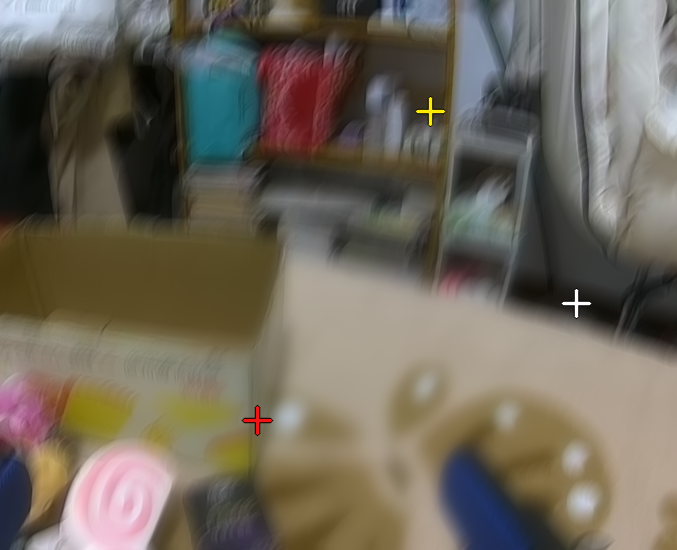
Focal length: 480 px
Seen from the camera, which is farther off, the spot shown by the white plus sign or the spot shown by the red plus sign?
The spot shown by the white plus sign.

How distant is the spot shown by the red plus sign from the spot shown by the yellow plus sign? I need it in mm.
1162 mm.

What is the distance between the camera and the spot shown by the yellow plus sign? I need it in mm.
1273 mm.

